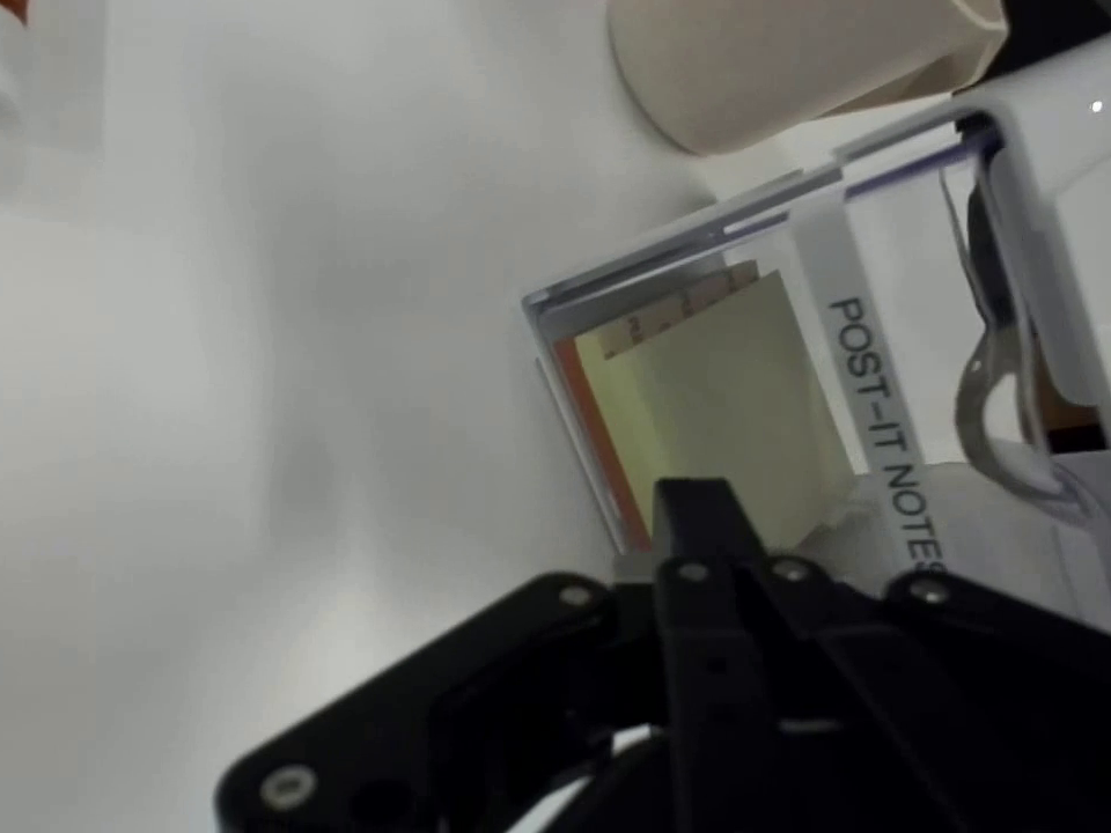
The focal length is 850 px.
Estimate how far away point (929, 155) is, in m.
0.165
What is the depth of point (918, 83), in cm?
28.0
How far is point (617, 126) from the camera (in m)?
0.284
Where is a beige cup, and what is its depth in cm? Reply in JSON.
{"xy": [743, 67], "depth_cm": 25.9}
